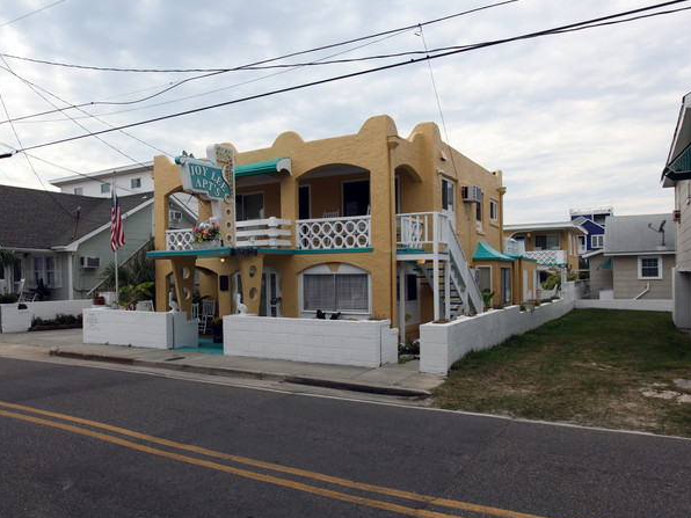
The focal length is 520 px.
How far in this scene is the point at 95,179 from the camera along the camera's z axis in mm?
38691

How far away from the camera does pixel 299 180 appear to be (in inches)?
711

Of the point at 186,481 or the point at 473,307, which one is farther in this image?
the point at 473,307

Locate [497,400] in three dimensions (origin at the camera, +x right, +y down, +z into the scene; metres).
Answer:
(2.56, 2.37, 8.75)

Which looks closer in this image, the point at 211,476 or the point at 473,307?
the point at 211,476

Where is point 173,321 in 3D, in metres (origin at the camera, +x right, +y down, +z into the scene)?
(-4.87, 1.77, 14.95)

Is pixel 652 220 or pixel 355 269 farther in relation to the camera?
pixel 652 220

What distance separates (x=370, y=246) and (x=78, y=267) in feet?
51.3

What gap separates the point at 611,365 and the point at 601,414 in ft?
14.7

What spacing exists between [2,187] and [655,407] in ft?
97.8

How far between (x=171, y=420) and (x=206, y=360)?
497 centimetres

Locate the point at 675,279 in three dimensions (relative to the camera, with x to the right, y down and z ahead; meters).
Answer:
(13.08, 0.82, 20.54)

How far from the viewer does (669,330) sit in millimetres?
18303

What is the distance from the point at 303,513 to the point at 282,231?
454 inches

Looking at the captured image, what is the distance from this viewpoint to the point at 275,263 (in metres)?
16.1

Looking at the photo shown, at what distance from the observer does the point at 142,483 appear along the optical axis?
537 centimetres

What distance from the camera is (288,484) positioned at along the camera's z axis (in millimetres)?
5323

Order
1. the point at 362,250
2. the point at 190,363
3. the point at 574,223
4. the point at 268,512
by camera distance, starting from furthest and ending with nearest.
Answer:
the point at 574,223, the point at 362,250, the point at 190,363, the point at 268,512

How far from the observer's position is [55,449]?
21.1 feet

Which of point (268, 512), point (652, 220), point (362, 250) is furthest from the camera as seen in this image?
point (652, 220)

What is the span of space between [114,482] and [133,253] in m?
22.3

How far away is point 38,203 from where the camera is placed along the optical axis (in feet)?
88.1

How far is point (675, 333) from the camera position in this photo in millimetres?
17605
